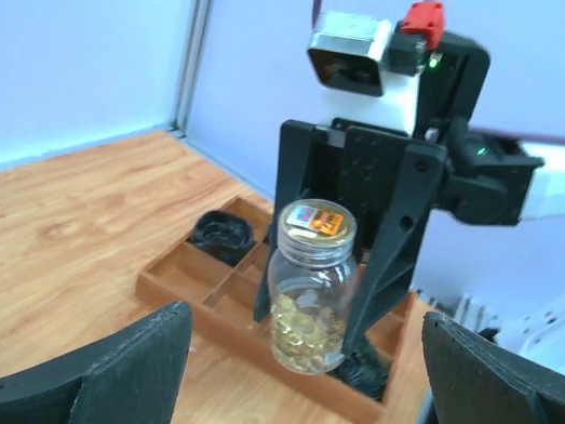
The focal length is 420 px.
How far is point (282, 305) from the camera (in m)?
0.22
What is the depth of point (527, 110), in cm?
65.4
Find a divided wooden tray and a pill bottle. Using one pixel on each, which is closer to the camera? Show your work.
Divided wooden tray: pixel (219, 292), depth ~ 56.8 cm
Pill bottle: pixel (313, 275), depth ~ 20.8 cm
Compare the depths: 20.8 < 56.8
Closer: pill bottle
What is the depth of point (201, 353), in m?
0.53
